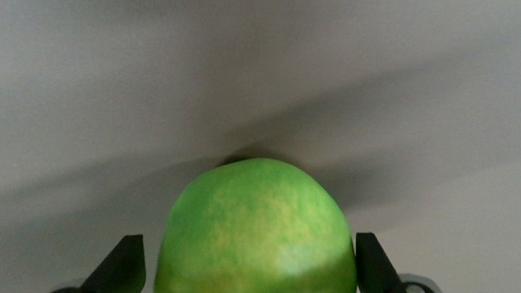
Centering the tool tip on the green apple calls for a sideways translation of 0.5 centimetres to the right.
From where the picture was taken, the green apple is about 12.1 centimetres away.
